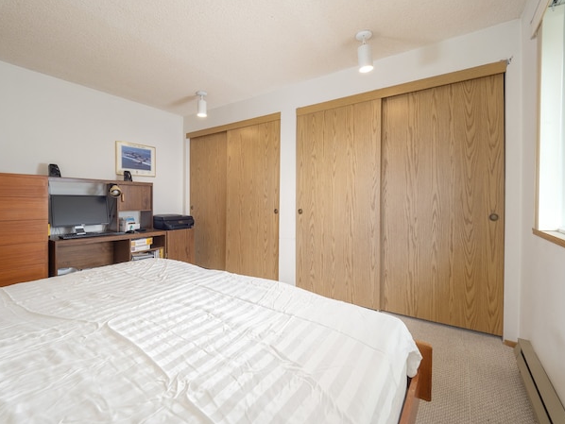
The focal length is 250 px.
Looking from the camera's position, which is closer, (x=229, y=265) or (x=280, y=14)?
(x=280, y=14)

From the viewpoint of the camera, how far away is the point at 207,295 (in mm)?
1387

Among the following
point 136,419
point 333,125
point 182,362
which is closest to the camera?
point 136,419

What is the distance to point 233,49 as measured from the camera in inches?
88.7

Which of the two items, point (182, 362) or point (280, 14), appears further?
point (280, 14)

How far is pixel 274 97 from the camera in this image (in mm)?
3100

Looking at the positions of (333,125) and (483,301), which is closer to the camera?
(483,301)

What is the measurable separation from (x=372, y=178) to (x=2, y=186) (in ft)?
10.8

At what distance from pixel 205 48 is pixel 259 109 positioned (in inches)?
42.3

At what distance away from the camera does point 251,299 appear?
4.39 ft

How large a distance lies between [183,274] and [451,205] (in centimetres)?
219

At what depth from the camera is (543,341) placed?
141cm

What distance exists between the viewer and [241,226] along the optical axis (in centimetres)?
341

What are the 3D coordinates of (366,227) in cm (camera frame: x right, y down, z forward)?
(82, 15, 251)

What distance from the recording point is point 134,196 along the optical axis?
3.32 m

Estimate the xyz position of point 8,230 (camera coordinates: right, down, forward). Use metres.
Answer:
(-2.39, 0.16, 2.22)

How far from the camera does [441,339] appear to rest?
6.59 ft

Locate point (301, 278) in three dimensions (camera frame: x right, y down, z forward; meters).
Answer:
(0.22, 0.76, 2.93)

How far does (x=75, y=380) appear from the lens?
0.74 meters

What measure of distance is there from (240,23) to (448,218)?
2.29m

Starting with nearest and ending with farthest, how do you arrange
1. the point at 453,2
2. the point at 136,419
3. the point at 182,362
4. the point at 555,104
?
the point at 136,419 → the point at 182,362 → the point at 555,104 → the point at 453,2

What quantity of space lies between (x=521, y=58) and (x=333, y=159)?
61.7 inches

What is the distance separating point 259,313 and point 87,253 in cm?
288
